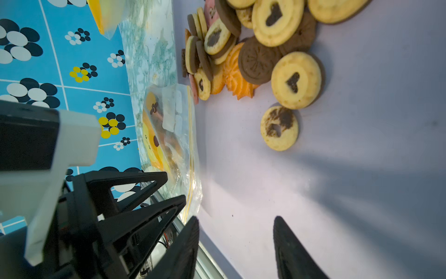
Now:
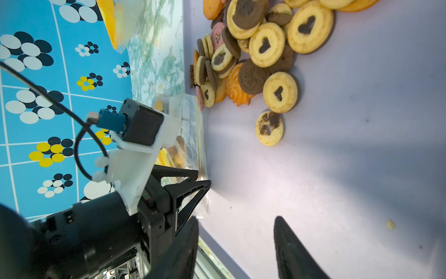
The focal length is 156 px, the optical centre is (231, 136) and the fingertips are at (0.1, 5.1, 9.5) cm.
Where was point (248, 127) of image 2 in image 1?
[252, 126]
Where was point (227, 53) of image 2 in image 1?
[223, 30]
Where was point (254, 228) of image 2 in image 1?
[260, 242]
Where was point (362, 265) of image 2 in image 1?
out of view
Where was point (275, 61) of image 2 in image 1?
[289, 36]
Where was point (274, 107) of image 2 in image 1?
[286, 101]
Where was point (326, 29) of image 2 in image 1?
out of view
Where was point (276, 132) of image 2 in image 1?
[288, 133]
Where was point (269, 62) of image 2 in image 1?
[281, 38]
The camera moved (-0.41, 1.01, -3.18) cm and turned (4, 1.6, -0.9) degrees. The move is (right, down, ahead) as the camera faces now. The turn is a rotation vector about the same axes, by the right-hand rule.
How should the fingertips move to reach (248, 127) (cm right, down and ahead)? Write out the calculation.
Same point in image 1: (252, 126)
Lens distortion: small
Corrected for the turn = (252, 126) rotated by (-4, -1.6, 0.9) degrees = (248, 137)
Disparity in y = 137 - 127 = 10 px
Pixels from centre = 137 - 136 = 1 px
Depth = (focal length · move down - pixels from centre · move ahead) / disparity = (156 · 1.01 - 1 · (-3.18)) / 10 = (157.56 - (-3.18)) / 10 = 160.74 / 10 = 16.1 cm
Right of the camera = (x - centre x) · depth / focal length = (248 - 231) · 16.1 / 156 = 1.8 cm
Down from the camera = (y - centre y) · depth / focal length = (127 - 136) · 16.1 / 156 = -0.9 cm
From the fingertips = (right, down, depth) - fingertips = (1.8, -0.9, 16.1) - (0.1, 5.1, 9.5) = (1.7, -6.0, 6.6) cm
Between the fingers? no
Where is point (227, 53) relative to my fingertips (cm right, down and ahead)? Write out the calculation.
Same point in image 1: (223, 30)
Lens distortion: small
Corrected for the turn = (223, 30) rotated by (-4, -1.6, 0.9) degrees = (221, 45)
Disparity in y = 45 - 53 = -8 px, too small to triangulate
Depth by eye ≈ 15.6 cm
Right of the camera ≈ -0.4 cm
Down from the camera ≈ -7.7 cm
From the fingertips = (right, down, depth) - fingertips = (-0.4, -7.7, 15.6) - (0.1, 5.1, 9.5) = (-0.5, -12.8, 6.1) cm
Between the fingers? no
